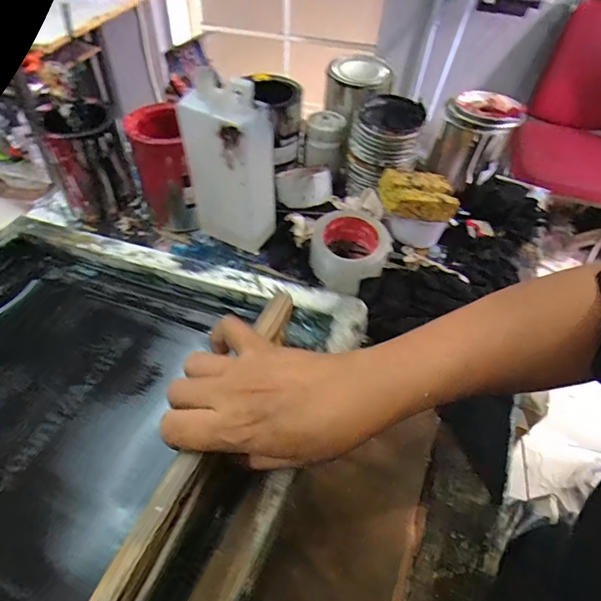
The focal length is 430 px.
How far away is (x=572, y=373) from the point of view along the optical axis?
13.29 inches

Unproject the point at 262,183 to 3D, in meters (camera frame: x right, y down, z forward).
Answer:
(-0.049, -0.151, 0.550)

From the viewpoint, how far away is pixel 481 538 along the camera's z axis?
40.5 cm

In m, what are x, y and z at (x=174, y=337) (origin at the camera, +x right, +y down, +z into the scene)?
(-0.139, 0.041, 0.472)

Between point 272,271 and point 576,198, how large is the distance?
137.1 centimetres

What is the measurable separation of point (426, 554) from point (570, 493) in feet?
3.721

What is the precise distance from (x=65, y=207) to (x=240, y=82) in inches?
15.33

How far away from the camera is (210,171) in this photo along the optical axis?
53.6 centimetres

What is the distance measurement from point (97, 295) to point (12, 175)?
65.51 inches

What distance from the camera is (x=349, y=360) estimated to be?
0.297 metres

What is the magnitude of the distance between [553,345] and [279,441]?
220 millimetres

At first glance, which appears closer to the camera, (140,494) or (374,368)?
(374,368)

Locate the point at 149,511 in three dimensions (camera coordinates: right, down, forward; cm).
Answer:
(-8.8, 12.3, 24.9)

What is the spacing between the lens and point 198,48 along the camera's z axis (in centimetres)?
64.3

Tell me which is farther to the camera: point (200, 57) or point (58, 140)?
point (200, 57)

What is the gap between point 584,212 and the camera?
1.806m

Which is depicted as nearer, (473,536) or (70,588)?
(70,588)

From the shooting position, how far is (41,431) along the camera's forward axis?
0.402 meters

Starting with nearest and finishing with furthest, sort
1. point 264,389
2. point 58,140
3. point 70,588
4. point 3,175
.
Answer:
point 264,389
point 70,588
point 58,140
point 3,175

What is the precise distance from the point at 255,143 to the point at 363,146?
0.197 m

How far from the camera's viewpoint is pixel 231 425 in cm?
26.7

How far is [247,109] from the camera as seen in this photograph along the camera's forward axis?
47.6cm

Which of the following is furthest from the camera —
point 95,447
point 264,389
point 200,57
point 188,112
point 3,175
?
point 3,175
